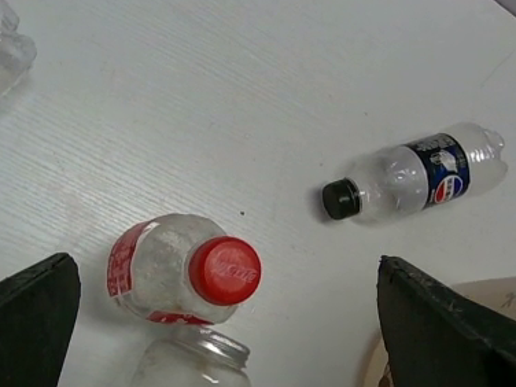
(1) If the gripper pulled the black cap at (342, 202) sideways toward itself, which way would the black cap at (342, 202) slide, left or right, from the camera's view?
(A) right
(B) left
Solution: B
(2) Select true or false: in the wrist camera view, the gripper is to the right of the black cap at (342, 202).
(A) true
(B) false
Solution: B
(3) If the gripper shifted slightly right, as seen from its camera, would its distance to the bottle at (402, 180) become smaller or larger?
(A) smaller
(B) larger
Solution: A
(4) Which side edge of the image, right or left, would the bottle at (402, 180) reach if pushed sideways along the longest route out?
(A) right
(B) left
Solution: B
